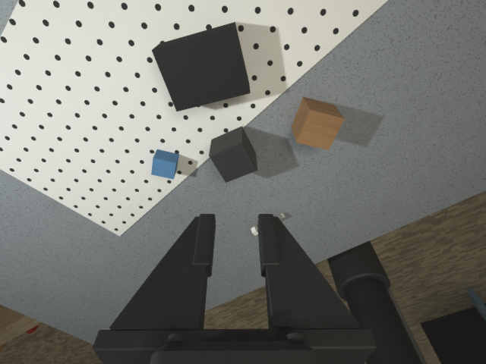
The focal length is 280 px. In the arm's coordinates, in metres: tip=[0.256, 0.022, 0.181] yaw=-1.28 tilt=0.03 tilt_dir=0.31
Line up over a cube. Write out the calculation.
Cube: at (233, 155)
Spot straight below the gripper: (237, 88)
Gap right in the picture ~ -0.004 m
Gap up in the picture ~ -0.059 m
Picture right, in the arm's axes = (cos(yaw), sin(yaw)) = (cos(-1.28), sin(-1.28)) = (0.287, -0.958)
Picture up, in the arm's axes = (-sin(yaw), cos(yaw)) = (0.958, 0.287)
Move = gap right * picture right + gap up * picture up = -0.004 * (0.287, -0.958) + (-0.059) * (0.958, 0.287) = (-0.058, -0.013) m
Target = tip + move = (0.256, 0.022) + (-0.058, -0.013) = (0.198, 0.009) m
Length of the move = sqrt((-0.058)**2 + (-0.013)**2) = 0.059 m
Lined up to begin with (within 0.02 m)? 0.059 >= 0.02, so no
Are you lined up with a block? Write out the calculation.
Block: at (203, 67)
Spot straight below the gripper: (237, 88)
Gap right in the picture ~ -0.032 m
Gap up in the picture ~ 0.029 m
Picture right, in the arm's axes = (cos(yaw), sin(yaw)) = (cos(-1.28), sin(-1.28)) = (0.287, -0.958)
Picture up, in the arm's axes = (-sin(yaw), cos(yaw)) = (0.958, 0.287)
Move = gap right * picture right + gap up * picture up = -0.032 * (0.287, -0.958) + 0.029 * (0.958, 0.287) = (0.019, 0.039) m
Target = tip + move = (0.256, 0.022) + (0.019, 0.039) = (0.275, 0.061) m
Length of the move = sqrt(0.019**2 + 0.039**2) = 0.043 m
Lined up (within 0.02 m)? 0.043 >= 0.02, so no
